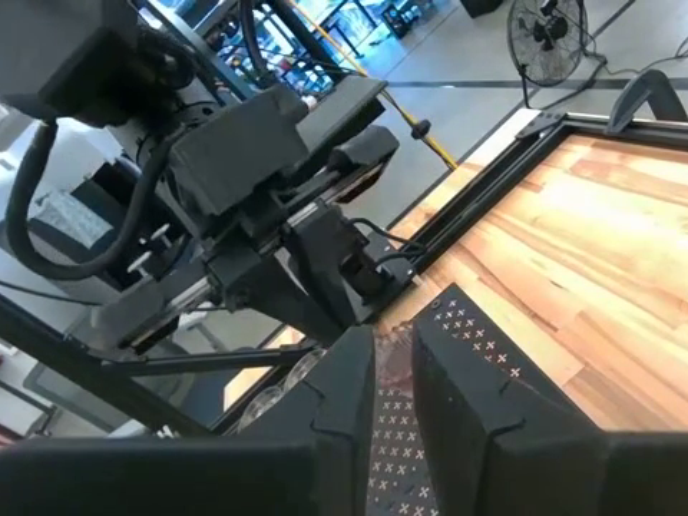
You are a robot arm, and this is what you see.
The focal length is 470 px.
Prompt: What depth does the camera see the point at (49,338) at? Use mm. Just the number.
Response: 614

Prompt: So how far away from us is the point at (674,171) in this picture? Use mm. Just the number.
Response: 490

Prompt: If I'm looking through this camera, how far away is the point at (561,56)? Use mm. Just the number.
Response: 2507

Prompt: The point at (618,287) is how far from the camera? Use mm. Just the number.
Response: 442

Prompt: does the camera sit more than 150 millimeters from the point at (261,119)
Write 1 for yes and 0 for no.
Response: 1

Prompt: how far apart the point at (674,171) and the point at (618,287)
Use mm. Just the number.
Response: 158

